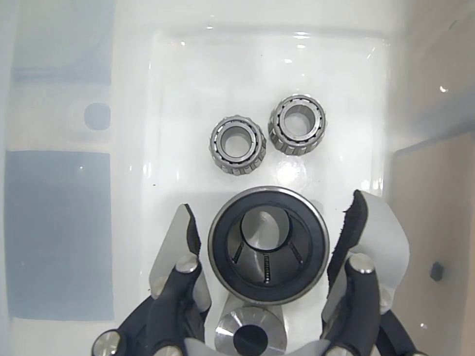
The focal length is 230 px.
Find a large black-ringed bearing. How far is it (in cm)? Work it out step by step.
Pixel: (301, 268)
Edges: (208, 245), (328, 245)
Size in the image = 328 − 208 = 120 px
Actual size ≈ 5.2 cm
Distance from the camera = focal length × actual size / size in the image = 230 × 5.2 / 120 = 10.0 cm
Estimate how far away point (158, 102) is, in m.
0.164
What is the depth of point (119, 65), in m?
0.162
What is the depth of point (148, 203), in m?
0.168
